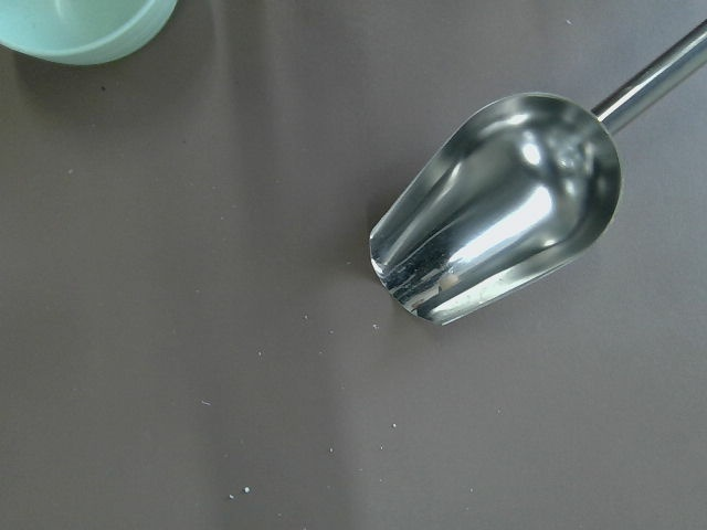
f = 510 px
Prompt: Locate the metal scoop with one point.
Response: column 497, row 204

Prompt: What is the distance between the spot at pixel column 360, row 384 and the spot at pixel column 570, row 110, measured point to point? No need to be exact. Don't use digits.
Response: Twenty centimetres

